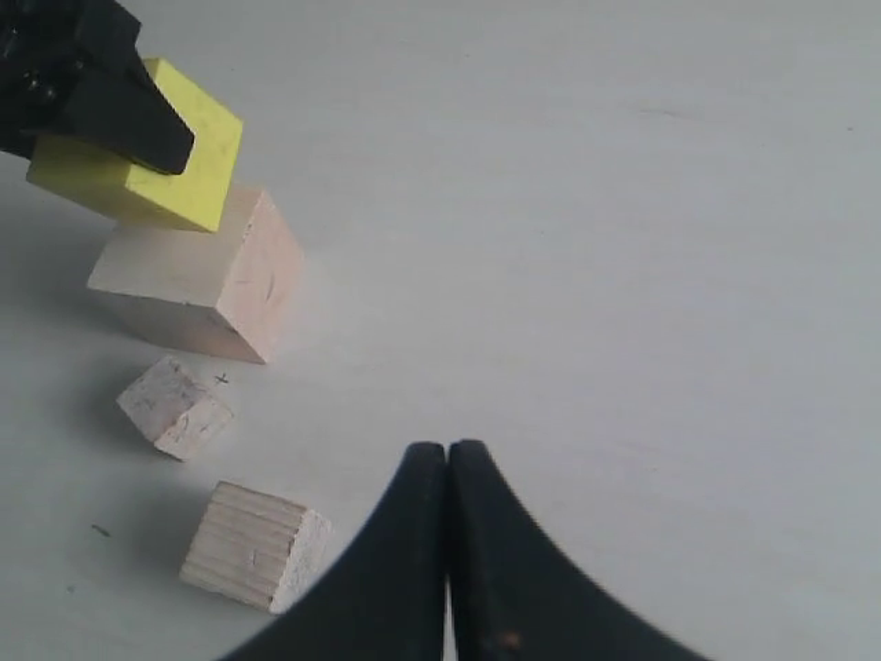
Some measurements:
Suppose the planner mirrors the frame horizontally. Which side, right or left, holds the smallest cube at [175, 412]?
Right
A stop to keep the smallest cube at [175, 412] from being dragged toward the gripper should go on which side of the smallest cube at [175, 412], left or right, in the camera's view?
Right
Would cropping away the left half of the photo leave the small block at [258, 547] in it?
No
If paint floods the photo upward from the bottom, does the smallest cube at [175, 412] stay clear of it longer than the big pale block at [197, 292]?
No
